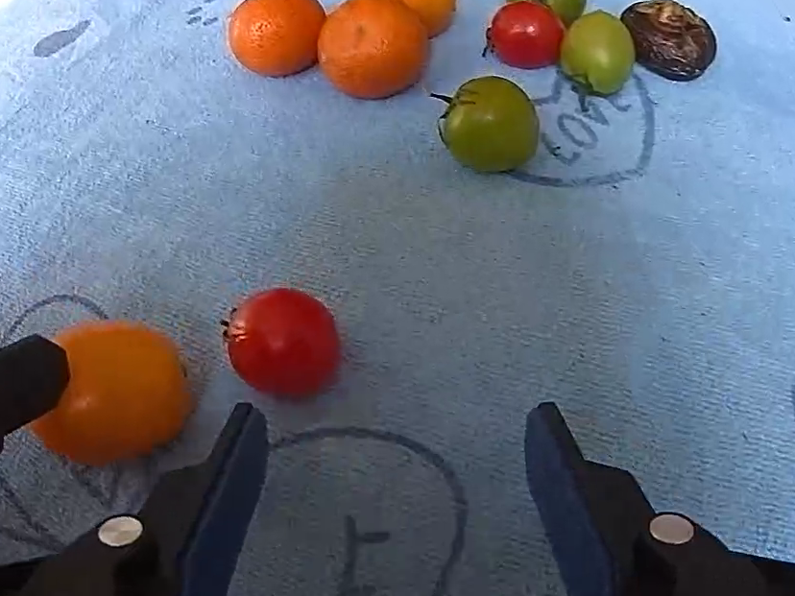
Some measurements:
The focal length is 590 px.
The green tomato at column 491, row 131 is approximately 30 mm in width.
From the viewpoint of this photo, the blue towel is 148 mm away.
